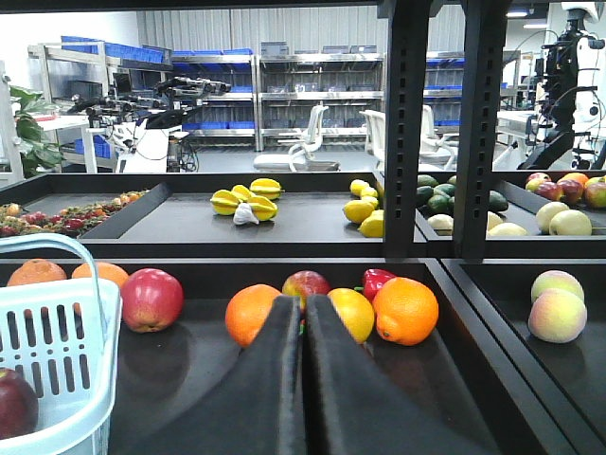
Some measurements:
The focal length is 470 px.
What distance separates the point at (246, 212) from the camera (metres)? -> Approximately 1.238 metres
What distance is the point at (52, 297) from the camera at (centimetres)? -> Approximately 52.4 centimetres
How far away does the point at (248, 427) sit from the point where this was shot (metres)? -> Approximately 0.063 metres
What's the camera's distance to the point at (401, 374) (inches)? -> Approximately 24.2 inches
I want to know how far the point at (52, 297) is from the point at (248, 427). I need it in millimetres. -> Approximately 538 millimetres
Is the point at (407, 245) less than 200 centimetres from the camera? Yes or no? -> Yes
